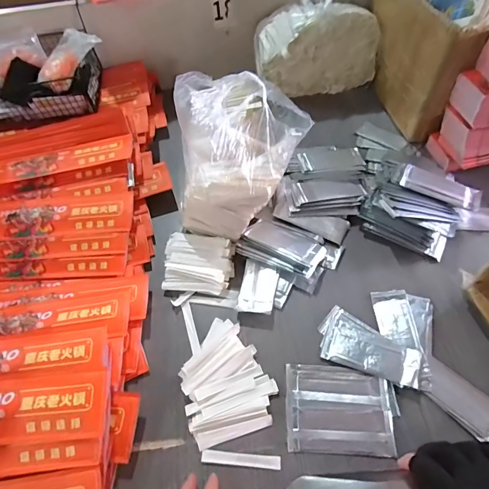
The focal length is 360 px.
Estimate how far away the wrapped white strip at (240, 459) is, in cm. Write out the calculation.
Edges: (201, 455), (280, 463)
Real size ≈ 9.4 cm
Size in the image = √((280 − 201)² + (463 − 455)²) = 79 px
Depth = focal length × real size ÷ size in the image = 360 × 9.4 ÷ 79 = 42.8 cm
